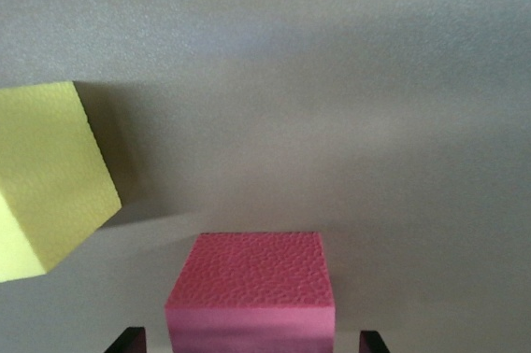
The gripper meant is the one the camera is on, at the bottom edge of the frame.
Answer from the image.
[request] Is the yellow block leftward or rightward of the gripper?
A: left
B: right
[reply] A
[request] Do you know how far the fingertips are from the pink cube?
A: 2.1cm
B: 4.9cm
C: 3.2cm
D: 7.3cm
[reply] B
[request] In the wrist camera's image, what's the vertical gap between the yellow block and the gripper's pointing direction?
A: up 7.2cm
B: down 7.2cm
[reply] A
